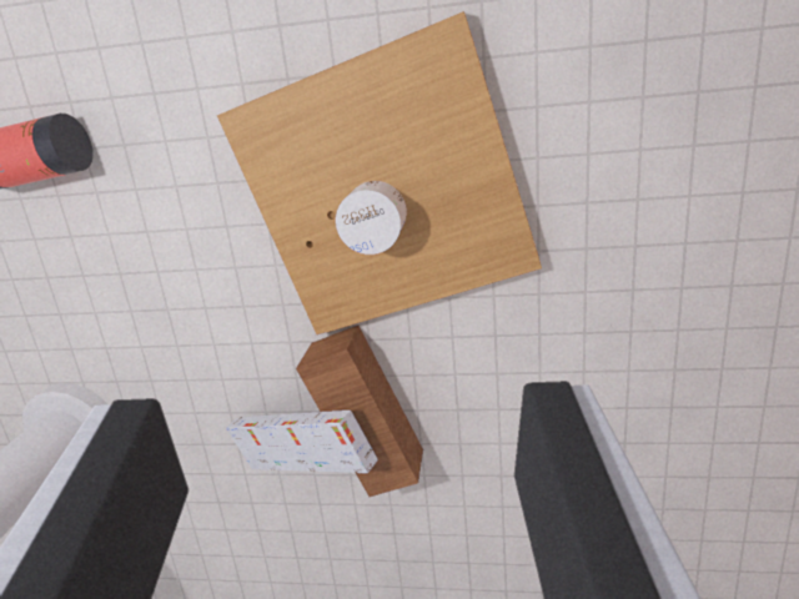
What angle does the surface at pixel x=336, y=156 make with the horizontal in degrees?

0

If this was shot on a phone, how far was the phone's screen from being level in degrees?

23

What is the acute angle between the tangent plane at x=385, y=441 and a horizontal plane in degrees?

0

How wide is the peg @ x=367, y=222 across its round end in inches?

2

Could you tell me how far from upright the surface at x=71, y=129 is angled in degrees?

0

